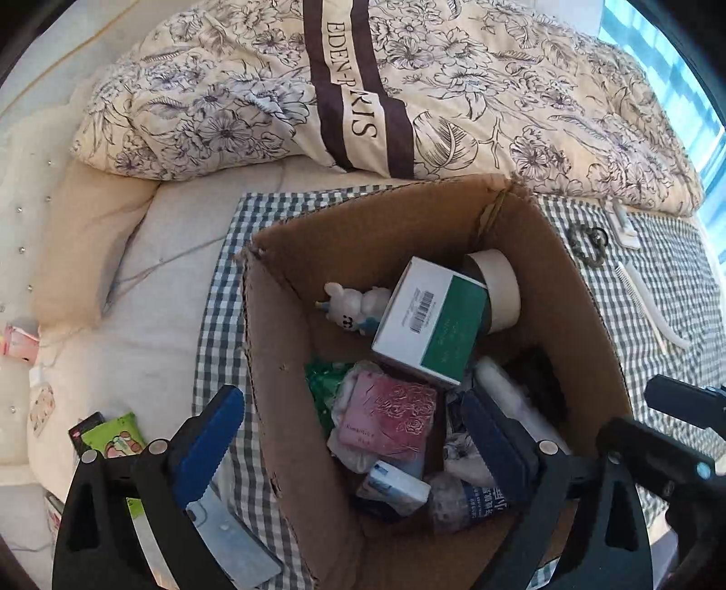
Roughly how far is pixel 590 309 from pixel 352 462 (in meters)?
0.219

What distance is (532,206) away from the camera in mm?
174

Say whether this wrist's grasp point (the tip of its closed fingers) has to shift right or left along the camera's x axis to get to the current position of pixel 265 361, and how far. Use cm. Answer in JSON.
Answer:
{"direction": "left", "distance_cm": 5.3}

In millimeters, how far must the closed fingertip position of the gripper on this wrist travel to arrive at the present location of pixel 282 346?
82

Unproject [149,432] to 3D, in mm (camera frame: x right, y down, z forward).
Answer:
(-276, 165, 274)

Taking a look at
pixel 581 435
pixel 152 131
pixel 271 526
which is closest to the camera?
pixel 581 435

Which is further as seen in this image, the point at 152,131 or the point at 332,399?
the point at 152,131

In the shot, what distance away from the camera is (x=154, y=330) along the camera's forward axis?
0.328 metres

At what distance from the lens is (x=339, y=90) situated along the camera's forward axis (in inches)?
11.33

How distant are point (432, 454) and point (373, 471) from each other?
2.21 inches

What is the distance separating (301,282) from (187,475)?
0.198m

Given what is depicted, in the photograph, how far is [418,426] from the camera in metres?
0.204

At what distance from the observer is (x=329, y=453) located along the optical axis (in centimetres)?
21.6

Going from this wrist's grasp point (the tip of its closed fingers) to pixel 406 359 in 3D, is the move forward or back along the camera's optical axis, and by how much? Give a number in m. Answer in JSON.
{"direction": "forward", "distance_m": 0.074}

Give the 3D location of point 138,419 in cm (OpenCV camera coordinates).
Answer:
(-30.4, 15.4, 28.1)

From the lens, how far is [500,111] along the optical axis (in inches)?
12.21

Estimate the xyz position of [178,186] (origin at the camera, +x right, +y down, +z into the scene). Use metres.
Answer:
(-0.360, -0.250, 0.445)

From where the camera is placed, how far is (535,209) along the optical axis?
0.172 metres

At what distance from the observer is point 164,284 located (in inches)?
13.97

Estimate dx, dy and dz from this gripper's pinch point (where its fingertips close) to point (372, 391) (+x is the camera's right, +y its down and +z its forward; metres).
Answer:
(0.014, 0.032, 0.092)

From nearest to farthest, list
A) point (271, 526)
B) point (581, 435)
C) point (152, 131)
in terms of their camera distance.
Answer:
point (581, 435)
point (271, 526)
point (152, 131)

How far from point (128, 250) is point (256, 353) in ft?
1.582

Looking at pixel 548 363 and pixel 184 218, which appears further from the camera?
pixel 184 218

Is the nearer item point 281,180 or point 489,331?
point 489,331

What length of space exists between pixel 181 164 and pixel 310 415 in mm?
459

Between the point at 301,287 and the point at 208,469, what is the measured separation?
0.637ft

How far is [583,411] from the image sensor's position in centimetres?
15.4
